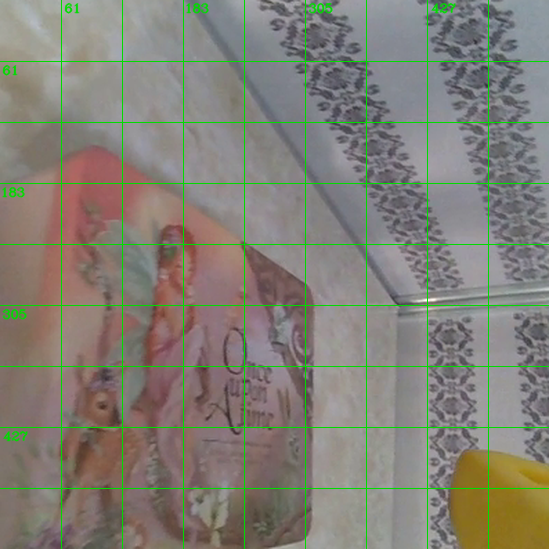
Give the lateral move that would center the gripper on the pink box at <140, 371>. 2.8 centimetres left
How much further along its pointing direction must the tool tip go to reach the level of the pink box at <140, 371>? approx. 13.2 centimetres
